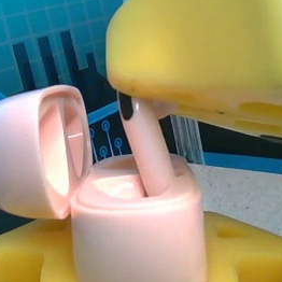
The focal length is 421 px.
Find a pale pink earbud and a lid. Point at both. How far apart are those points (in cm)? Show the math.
Pale pink earbud: pixel (150, 146), depth ≈ 7.1 cm
Lid: pixel (27, 151), depth ≈ 6.5 cm
Gap across the image ≈ 1.9 cm
Depth gap = 7.1 − 6.5 = 0.6 cm
Straight-line distance = √(gap across the image² + depth gap²) = √(1.9² + 0.6²) = 2.0 cm
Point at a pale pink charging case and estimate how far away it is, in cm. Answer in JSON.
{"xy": [138, 254], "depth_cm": 5.9}
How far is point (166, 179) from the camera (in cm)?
6.8
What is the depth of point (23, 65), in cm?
59.8
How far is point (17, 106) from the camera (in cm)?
6.9
